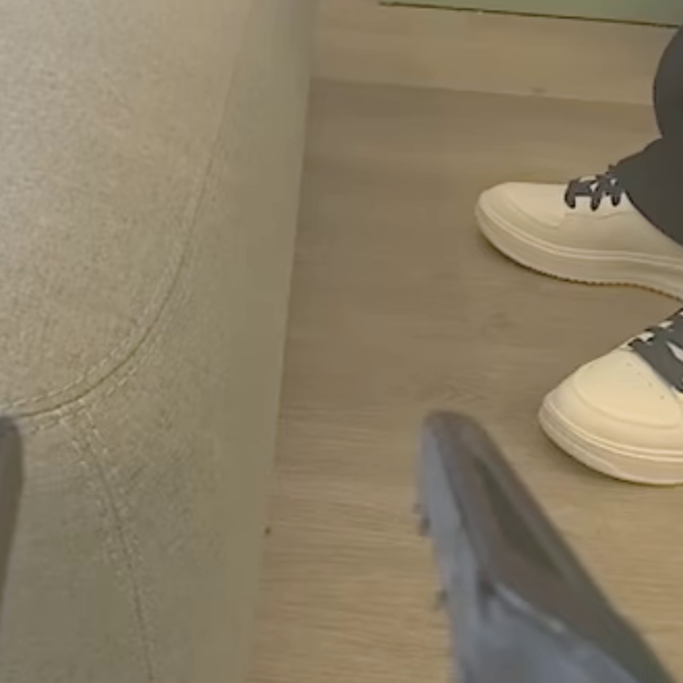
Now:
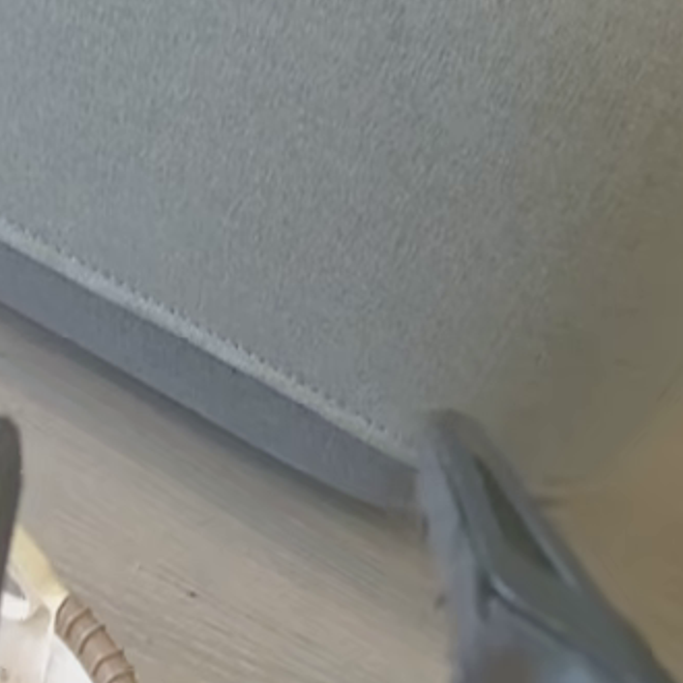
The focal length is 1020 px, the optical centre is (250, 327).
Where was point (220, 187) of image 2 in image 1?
out of view
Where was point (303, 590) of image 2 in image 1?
out of view
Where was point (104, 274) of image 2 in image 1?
out of view
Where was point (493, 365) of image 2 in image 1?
out of view
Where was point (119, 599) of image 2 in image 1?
out of view
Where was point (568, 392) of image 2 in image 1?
out of view
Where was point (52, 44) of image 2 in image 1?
out of view
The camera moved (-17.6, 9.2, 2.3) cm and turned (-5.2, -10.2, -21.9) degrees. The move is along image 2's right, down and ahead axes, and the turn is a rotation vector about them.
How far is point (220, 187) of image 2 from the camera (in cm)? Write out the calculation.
Match in image 1: out of view, so can't triangulate
Estimated depth ≈ 38.1 cm
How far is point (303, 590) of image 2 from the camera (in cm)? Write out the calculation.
Match in image 1: out of view, so can't triangulate
Estimated depth ≈ 50.4 cm
